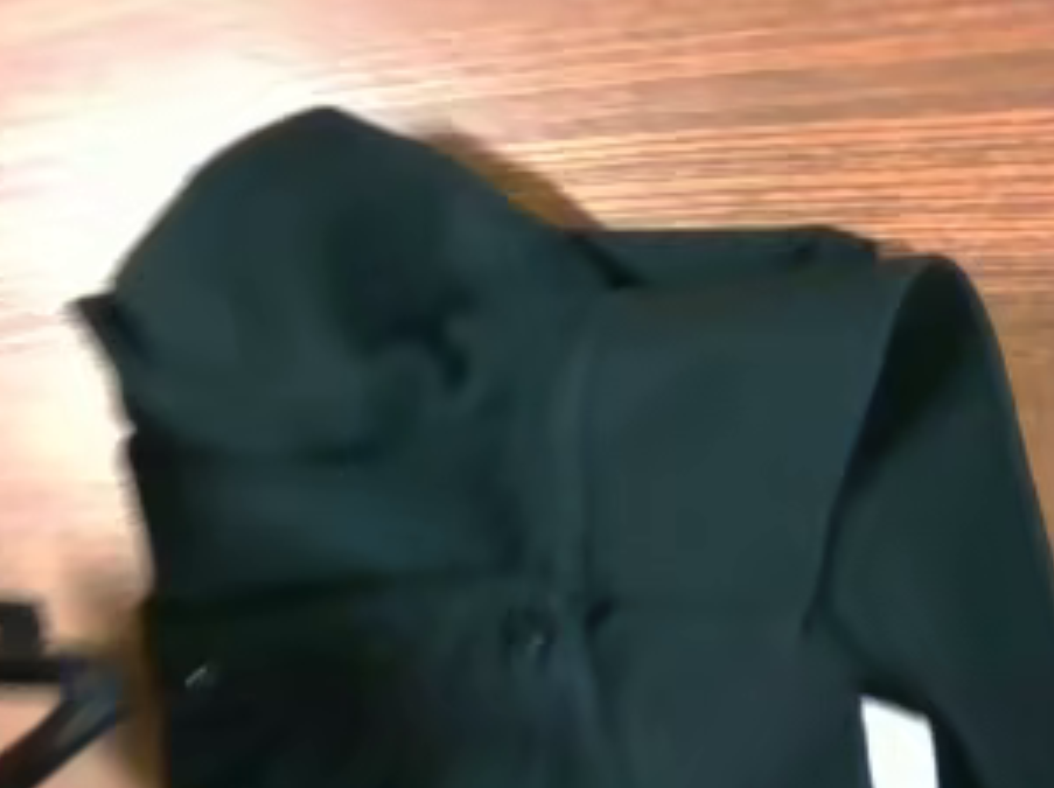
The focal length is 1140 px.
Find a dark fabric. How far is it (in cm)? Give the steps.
Position in the image: (583, 485)
Edge pixels: (151, 599), (1051, 578)
Apparent span = √((1051 - 151)² + (599 - 578)²) = 900 px
Real span ≈ 21.4 cm
Distance from the camera = focal length × real span / apparent span = 1140 × 21.4 / 900 = 27.1 cm
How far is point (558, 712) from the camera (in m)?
0.265
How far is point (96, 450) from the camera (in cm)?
35.8
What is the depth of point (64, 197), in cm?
36.0
